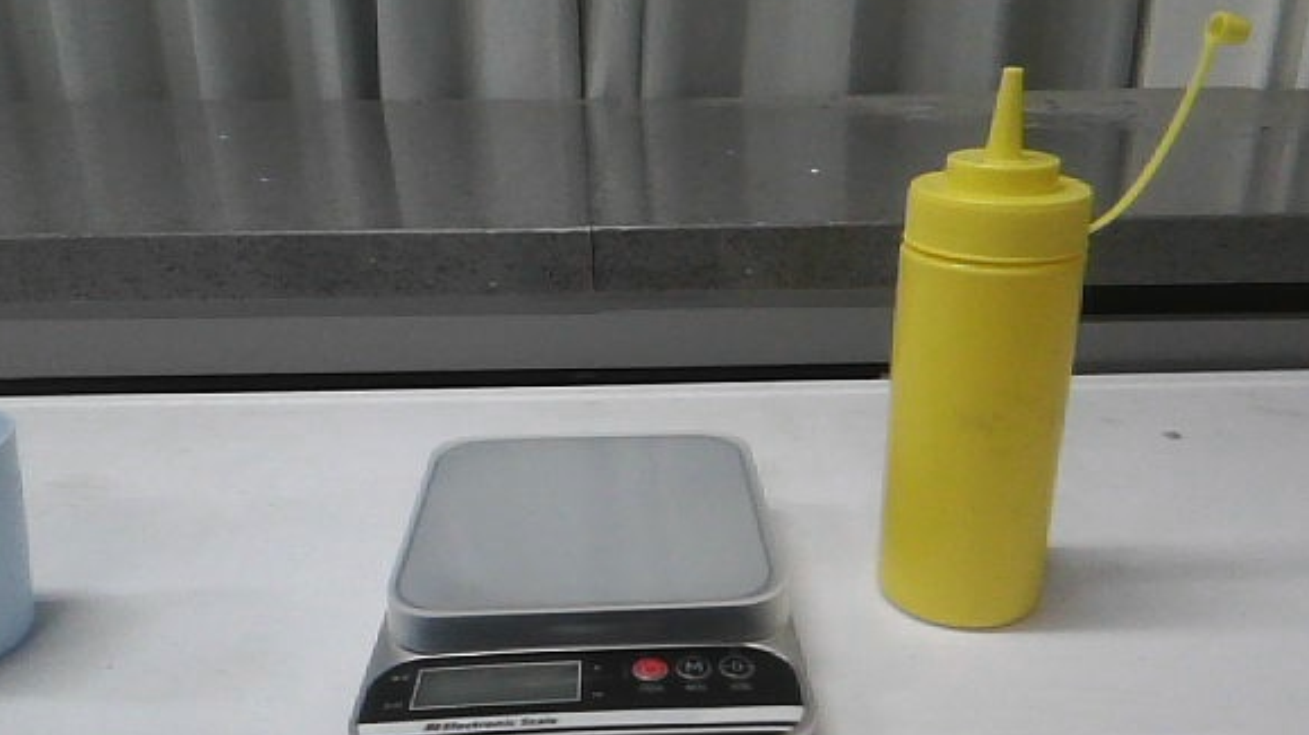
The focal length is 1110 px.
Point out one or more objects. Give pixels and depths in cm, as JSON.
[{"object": "yellow squeeze bottle", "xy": [995, 245], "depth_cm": 36.8}, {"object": "grey stone counter ledge", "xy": [1251, 195], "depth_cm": 123.0}, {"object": "grey curtain", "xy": [32, 14], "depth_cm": 126.0}, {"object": "silver electronic kitchen scale", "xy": [584, 641], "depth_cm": 37.8}]
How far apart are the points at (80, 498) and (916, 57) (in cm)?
104.7
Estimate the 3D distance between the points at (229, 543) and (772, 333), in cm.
33.5
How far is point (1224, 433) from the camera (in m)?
0.578
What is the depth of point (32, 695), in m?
0.389
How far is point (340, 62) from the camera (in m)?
1.208
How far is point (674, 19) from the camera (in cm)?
117.6
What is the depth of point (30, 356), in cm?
66.5
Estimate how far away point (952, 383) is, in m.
0.389
